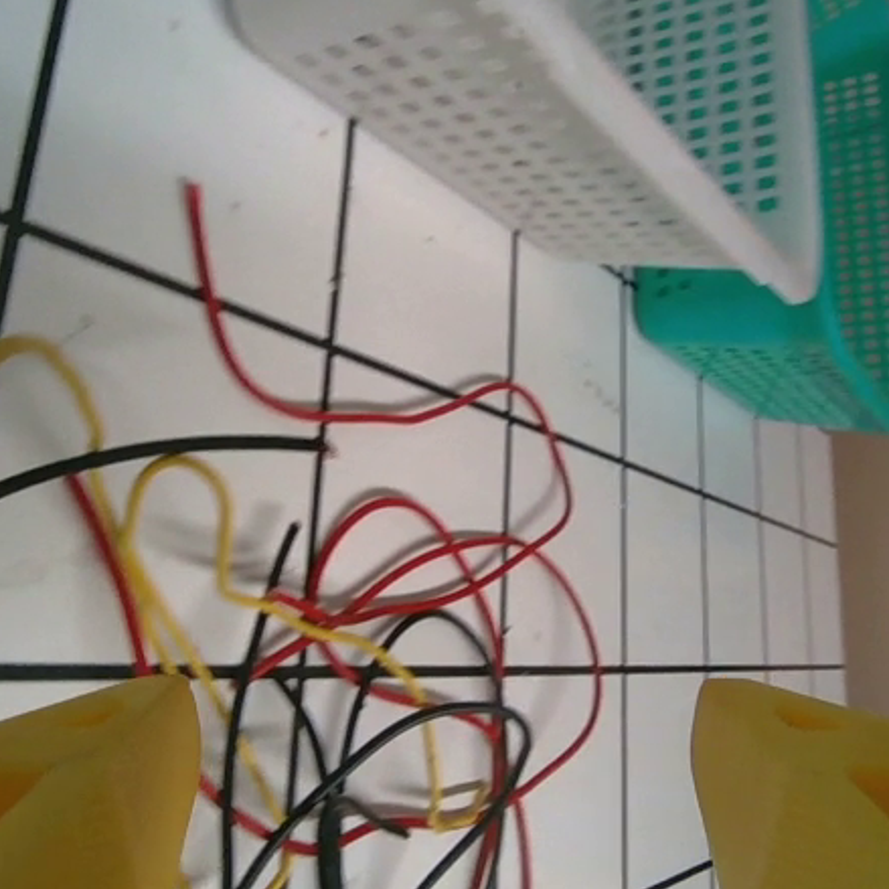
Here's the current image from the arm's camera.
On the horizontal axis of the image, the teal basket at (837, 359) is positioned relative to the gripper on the right.
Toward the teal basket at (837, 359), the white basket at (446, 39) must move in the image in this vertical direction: down.
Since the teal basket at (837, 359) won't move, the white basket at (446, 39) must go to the right in the image to meet it.
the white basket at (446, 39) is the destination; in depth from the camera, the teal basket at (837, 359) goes closer
